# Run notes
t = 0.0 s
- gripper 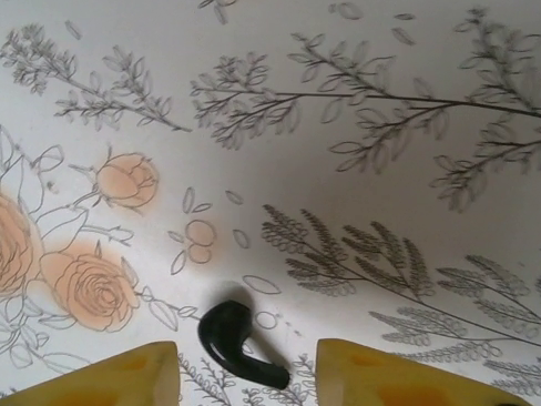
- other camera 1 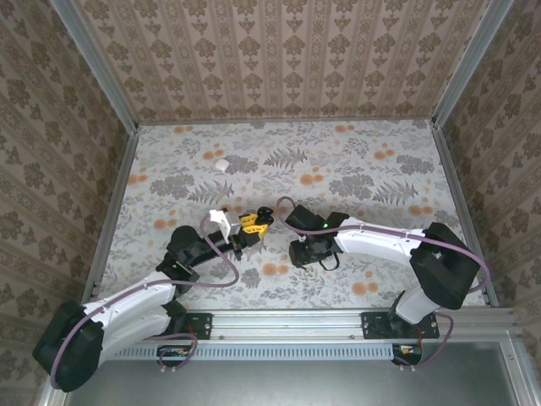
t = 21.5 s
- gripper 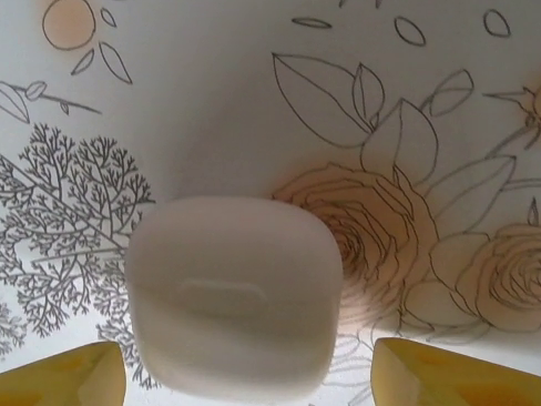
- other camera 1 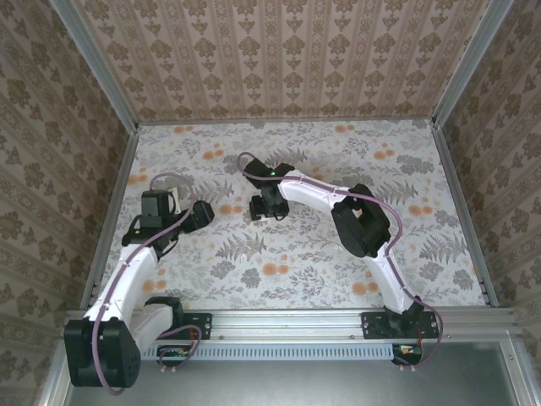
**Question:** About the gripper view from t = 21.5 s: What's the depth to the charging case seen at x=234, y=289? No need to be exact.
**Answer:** Approx. 87 mm

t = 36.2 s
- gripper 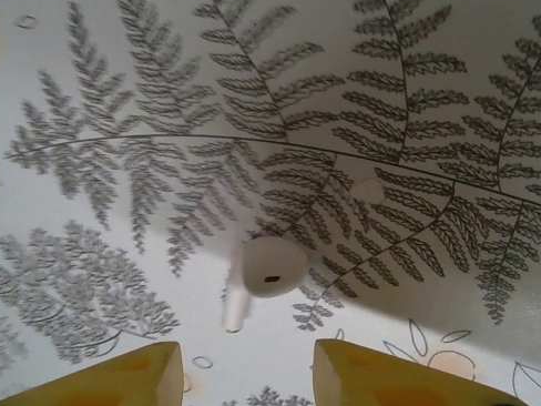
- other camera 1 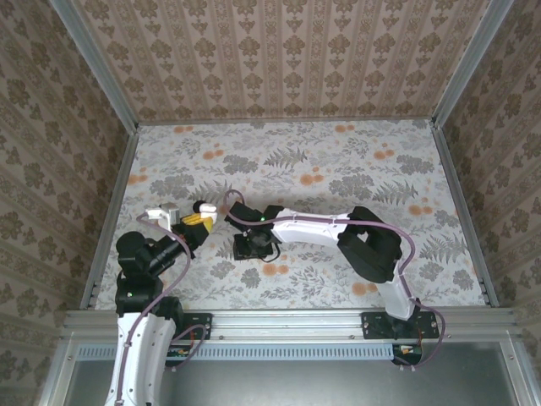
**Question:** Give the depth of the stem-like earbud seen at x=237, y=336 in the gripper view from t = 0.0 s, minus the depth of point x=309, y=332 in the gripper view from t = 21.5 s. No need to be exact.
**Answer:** 35 mm

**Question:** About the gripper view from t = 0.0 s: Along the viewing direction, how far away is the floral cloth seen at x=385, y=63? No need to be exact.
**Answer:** Approx. 106 mm

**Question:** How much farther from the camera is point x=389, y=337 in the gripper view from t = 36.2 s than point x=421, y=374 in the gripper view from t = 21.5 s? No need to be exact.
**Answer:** 35 mm

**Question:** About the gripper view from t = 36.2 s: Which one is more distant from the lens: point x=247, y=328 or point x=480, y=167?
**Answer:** Point x=247, y=328

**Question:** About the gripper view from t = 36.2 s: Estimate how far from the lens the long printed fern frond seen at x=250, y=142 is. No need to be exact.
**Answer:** Approx. 103 mm

